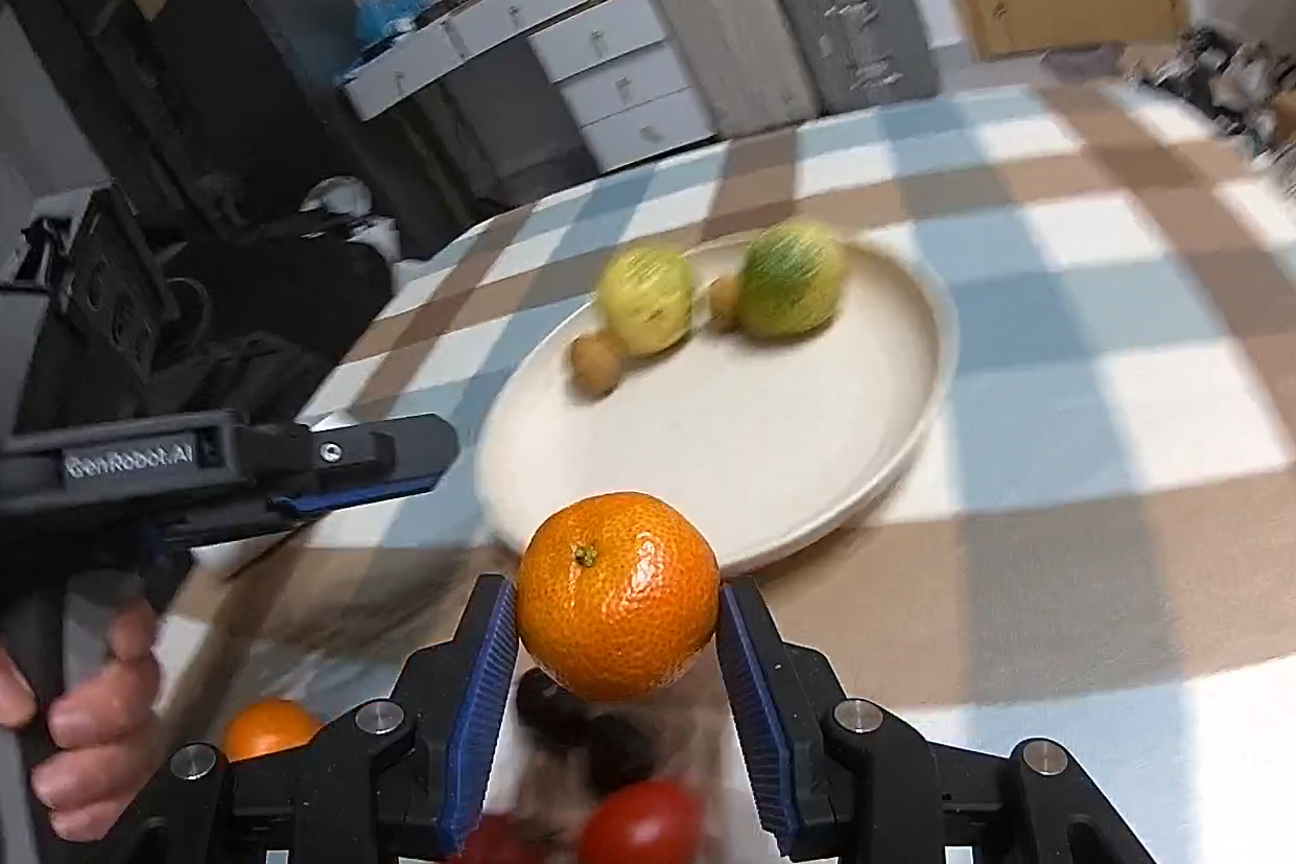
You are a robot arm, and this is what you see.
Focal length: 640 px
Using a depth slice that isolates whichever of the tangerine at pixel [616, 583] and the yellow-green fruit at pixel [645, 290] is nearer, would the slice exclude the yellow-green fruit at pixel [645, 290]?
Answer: Yes.
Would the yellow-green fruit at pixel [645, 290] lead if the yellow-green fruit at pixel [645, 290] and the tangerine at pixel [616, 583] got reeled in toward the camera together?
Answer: No.
